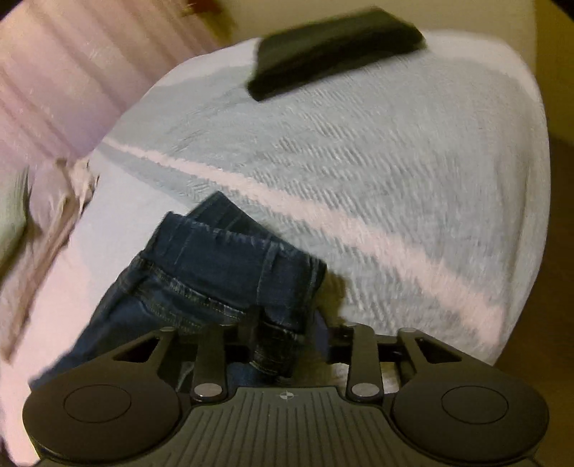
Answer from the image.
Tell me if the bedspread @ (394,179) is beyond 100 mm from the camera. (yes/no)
Yes
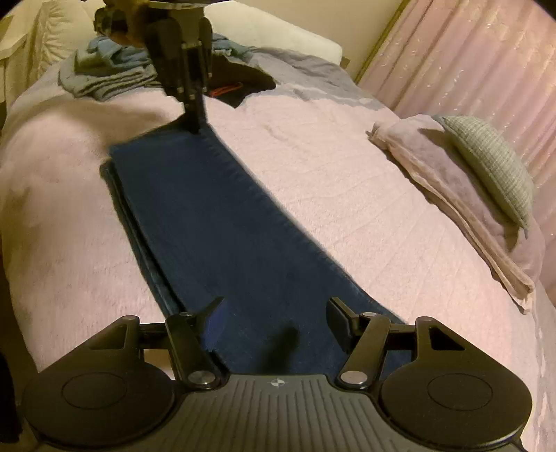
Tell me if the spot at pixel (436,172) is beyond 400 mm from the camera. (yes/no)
Yes
